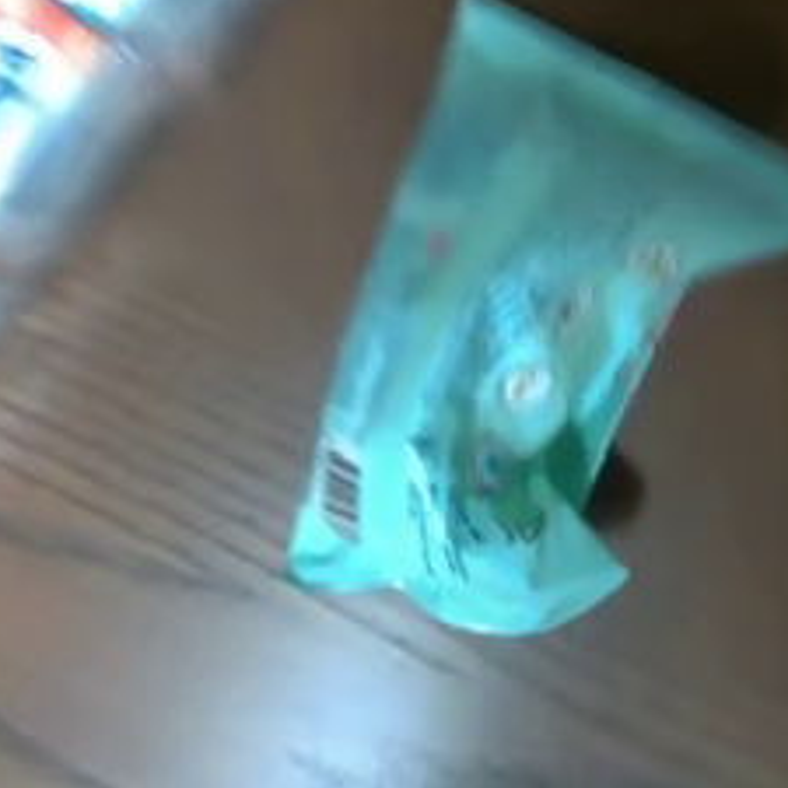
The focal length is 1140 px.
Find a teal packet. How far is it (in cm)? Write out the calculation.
Position in the image: (593, 194)
Endpoints: (400, 589), (658, 84)
Size in the image = √((658 - 400)² + (589 - 84)²) = 567 px
Real size ≈ 11.4 cm
Distance = focal length · real size / size in the image = 1140 · 11.4 / 567 = 22.9 cm
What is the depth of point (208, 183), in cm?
26.1
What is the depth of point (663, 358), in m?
0.25
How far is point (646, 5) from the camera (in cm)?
24.2
